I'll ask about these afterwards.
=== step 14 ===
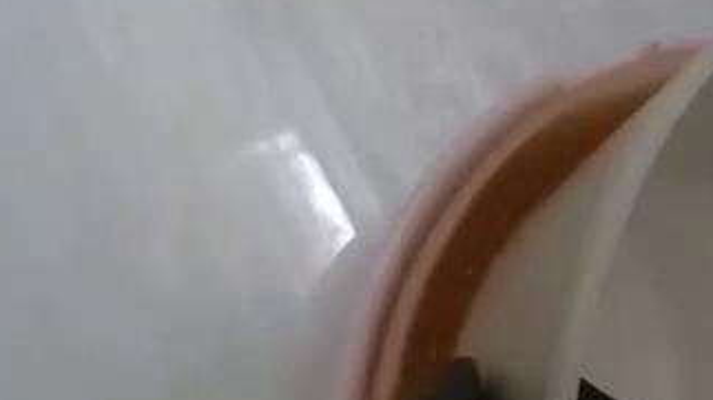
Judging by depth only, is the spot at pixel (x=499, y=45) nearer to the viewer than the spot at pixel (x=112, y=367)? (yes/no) no
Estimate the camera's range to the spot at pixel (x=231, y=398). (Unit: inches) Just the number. 8.7
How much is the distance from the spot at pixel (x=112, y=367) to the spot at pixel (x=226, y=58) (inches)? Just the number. 4.2
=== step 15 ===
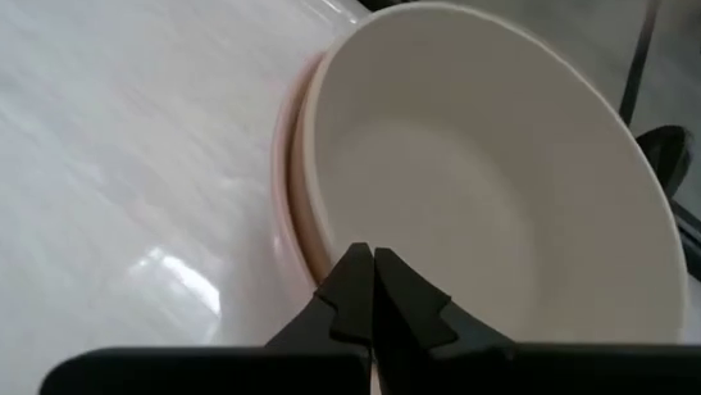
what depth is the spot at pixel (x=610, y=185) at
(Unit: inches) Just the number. 7.5
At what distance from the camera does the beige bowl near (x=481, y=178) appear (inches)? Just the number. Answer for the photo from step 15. 8.4
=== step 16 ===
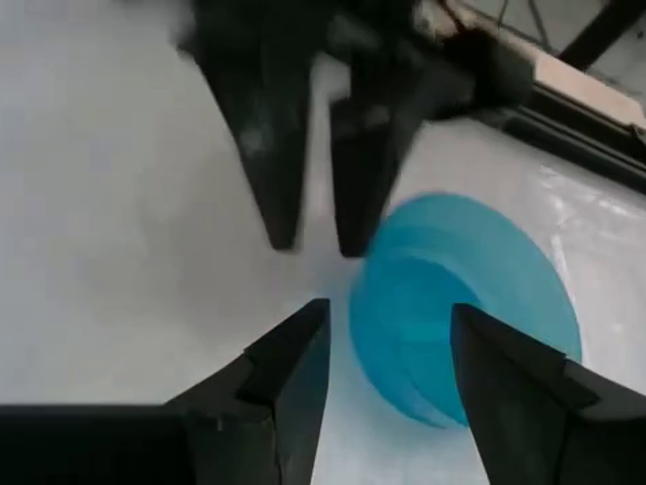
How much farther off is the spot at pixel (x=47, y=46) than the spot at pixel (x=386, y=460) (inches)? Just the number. 2.4
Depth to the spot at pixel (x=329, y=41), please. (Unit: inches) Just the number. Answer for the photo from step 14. 10.1
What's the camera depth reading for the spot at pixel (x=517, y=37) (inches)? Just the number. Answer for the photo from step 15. 7.3
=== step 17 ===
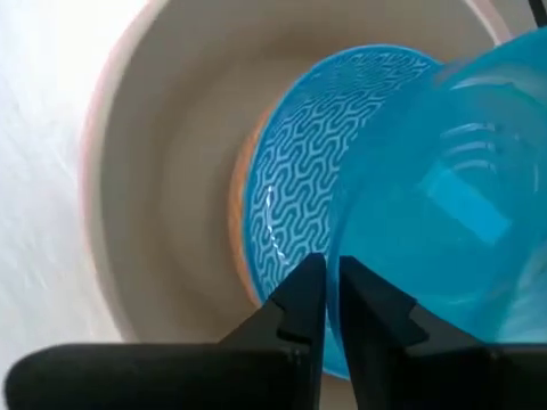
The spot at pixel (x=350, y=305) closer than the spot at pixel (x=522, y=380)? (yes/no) no
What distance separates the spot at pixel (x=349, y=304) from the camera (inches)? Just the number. 3.2
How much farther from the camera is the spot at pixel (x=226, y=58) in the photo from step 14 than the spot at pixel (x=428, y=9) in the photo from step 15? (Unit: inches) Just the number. 3.1
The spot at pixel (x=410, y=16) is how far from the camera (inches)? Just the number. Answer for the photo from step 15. 6.6
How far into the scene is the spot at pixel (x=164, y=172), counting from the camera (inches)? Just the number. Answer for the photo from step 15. 8.9
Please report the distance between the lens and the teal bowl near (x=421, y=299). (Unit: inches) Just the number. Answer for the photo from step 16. 9.7
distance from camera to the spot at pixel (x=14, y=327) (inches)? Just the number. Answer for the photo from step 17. 7.1
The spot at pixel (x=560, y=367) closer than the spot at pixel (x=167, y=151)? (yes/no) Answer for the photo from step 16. yes
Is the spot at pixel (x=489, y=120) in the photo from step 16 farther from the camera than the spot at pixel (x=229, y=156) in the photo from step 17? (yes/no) yes
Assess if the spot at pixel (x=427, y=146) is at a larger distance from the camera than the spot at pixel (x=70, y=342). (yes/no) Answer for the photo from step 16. yes
